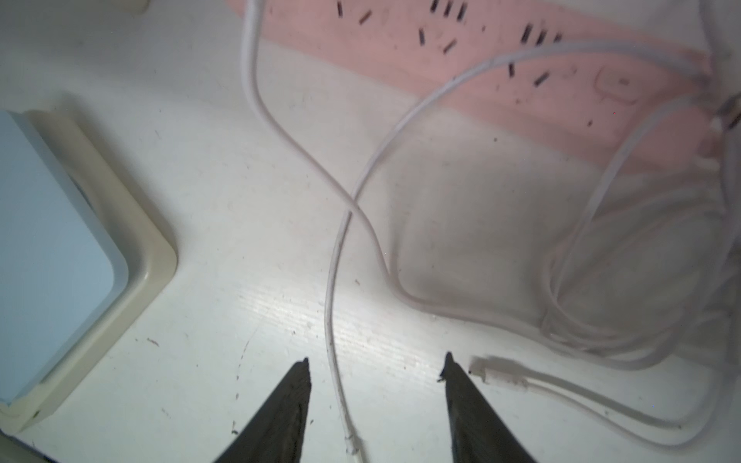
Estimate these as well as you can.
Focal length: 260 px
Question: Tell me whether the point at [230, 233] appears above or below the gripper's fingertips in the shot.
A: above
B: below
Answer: A

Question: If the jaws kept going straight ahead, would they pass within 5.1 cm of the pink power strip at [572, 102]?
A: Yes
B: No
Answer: B

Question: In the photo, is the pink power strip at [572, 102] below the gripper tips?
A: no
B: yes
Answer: A

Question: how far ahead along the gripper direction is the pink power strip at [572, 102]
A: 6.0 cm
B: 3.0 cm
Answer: A

